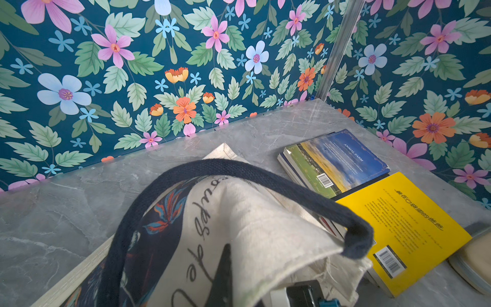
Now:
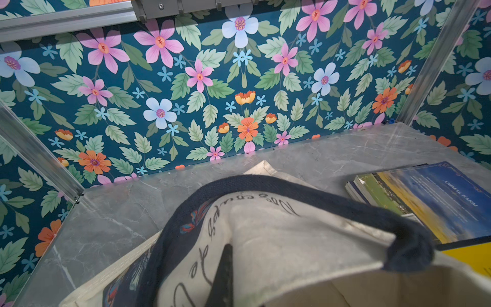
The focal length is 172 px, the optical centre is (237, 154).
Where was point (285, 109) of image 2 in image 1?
[222, 87]
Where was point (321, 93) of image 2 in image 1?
[254, 71]
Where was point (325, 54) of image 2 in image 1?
[254, 31]
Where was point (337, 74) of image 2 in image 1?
[266, 53]
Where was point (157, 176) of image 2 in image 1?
[76, 173]
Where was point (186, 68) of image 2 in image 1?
[94, 35]
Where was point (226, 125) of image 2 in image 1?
[160, 107]
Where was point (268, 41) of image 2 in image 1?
[194, 10]
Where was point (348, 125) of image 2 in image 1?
[279, 103]
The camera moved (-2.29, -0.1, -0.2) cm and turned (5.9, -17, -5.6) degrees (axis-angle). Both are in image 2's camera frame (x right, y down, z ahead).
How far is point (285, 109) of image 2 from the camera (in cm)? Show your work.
In image 1: (222, 87)
Lens distortion: small
Without the rotation = (222, 87) rotated by (-5.9, 17, 5.6) degrees = (279, 107)
Disparity in x = 279 - 285 = -6 px, too small to triangulate
Depth by eye: about 53.6 cm
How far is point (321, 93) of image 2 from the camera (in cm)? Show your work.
In image 1: (254, 71)
Lens distortion: small, but non-square pixels can throw off triangulation
Depth by eye: about 52.0 cm
